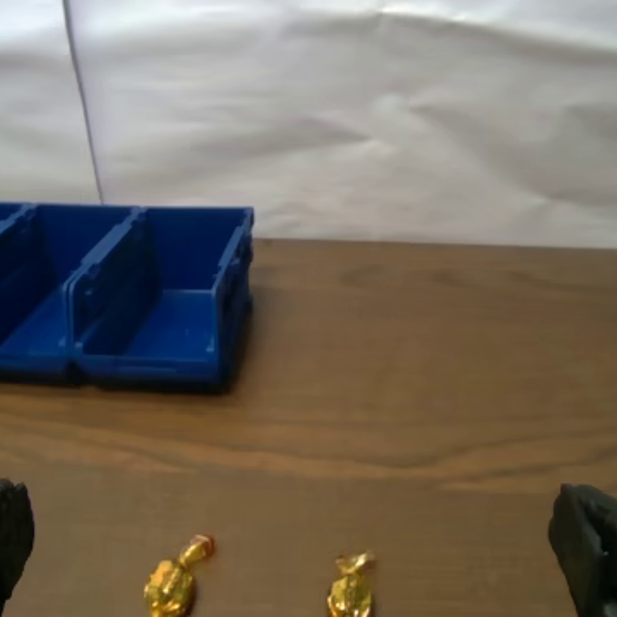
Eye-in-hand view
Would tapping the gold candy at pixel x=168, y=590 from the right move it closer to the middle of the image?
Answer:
no
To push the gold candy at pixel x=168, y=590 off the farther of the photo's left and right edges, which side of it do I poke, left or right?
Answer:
left
